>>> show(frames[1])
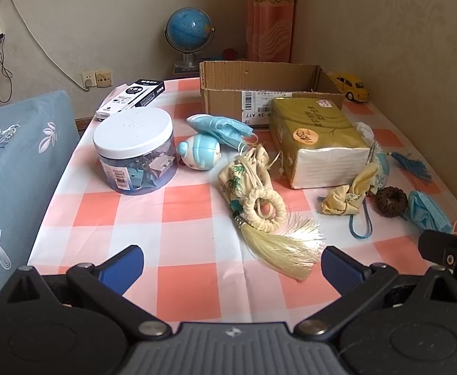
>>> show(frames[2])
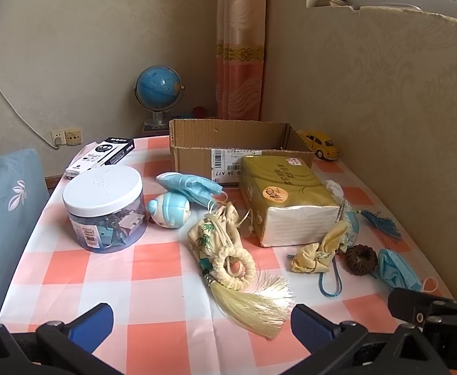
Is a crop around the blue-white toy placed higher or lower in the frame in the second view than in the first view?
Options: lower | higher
lower
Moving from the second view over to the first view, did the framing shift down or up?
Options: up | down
down
